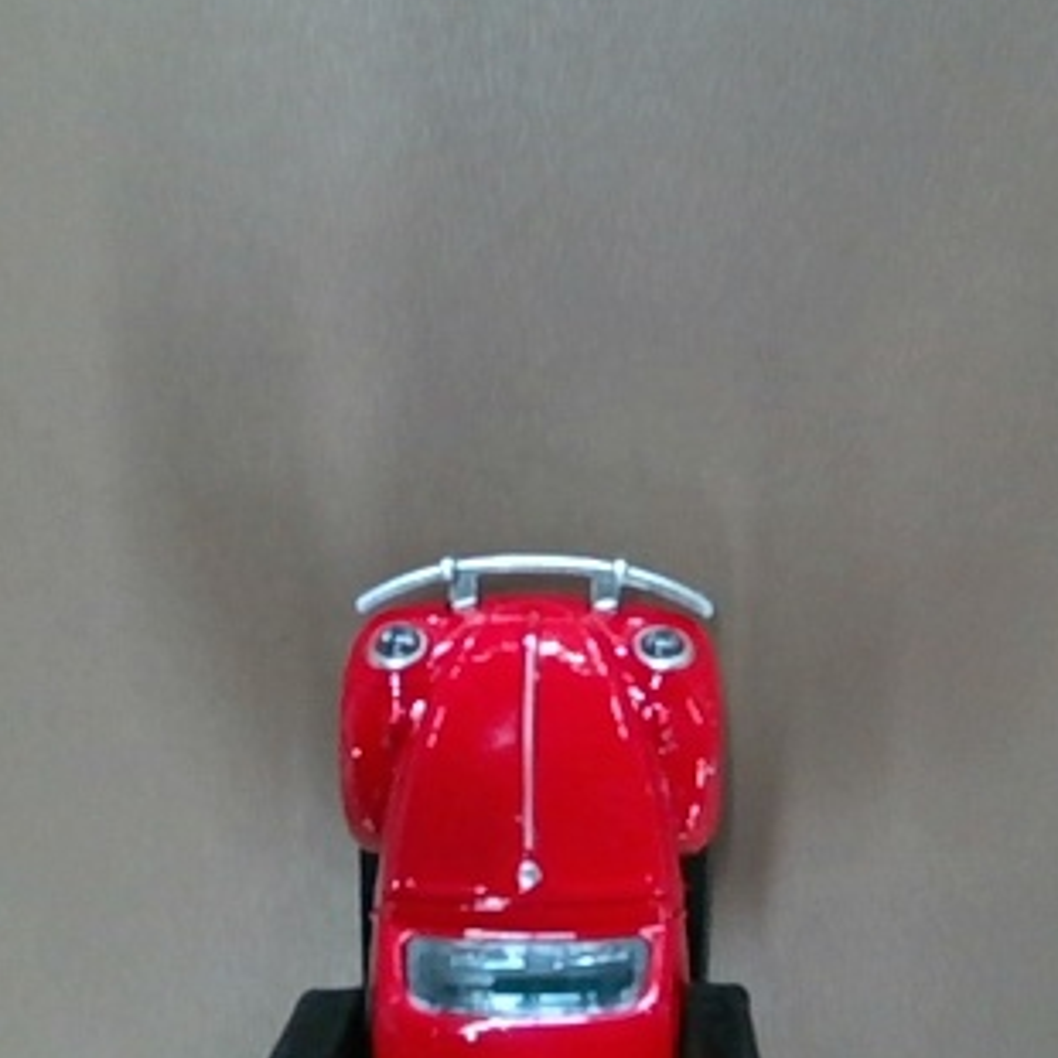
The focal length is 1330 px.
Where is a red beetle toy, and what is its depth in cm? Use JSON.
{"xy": [534, 735], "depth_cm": 13.7}
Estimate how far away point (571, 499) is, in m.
0.17
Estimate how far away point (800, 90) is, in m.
0.16
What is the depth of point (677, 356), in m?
0.16
